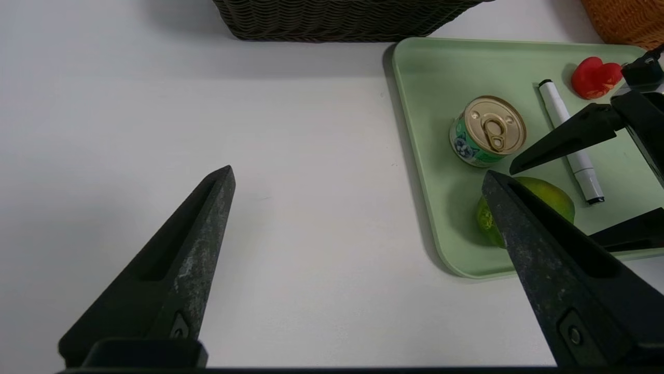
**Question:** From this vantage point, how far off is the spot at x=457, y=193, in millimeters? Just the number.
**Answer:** 327

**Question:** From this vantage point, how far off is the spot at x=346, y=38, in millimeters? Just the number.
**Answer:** 365

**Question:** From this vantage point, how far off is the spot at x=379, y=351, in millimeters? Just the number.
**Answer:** 264

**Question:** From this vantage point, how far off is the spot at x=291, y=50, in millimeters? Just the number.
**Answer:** 356

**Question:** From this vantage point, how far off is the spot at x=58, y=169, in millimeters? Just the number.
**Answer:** 268

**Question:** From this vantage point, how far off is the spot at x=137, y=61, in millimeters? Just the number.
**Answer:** 318

